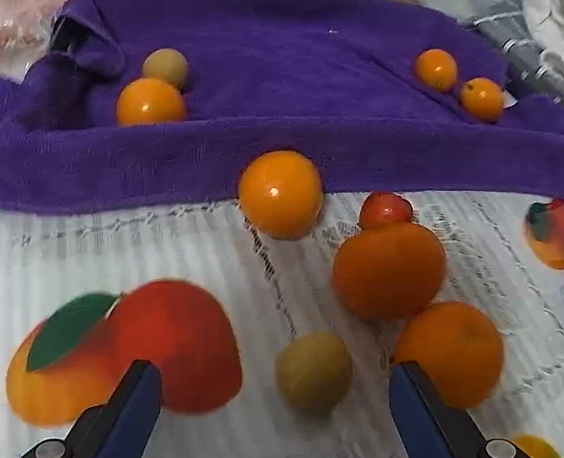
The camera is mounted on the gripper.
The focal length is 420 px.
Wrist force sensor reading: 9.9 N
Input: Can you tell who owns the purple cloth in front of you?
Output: No, I can't tell from the photo who owns the purple cloth.
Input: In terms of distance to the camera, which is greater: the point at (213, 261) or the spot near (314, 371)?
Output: The point at (213, 261), it's more distant.
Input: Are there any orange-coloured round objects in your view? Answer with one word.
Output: Yes
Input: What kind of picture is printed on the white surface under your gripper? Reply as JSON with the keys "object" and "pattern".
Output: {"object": "white surface", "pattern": "printed fruit"}
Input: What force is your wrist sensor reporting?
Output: It reports 9.9 N.
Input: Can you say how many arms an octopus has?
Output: An octopus has eight arms.
